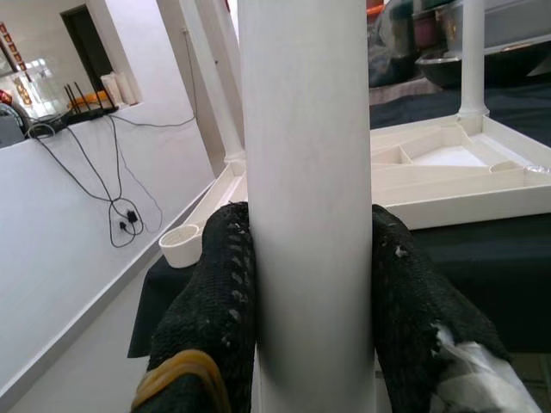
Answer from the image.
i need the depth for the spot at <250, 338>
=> It's about 6.4 cm away.
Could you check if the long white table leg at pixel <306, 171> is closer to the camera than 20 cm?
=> yes
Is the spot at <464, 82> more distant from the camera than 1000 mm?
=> no
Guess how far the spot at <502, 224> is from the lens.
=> I'd estimate 33.8 cm.
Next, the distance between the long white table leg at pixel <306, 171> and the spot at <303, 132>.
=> My estimate is 0.8 cm.
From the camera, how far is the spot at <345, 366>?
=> 7.6 cm from the camera.
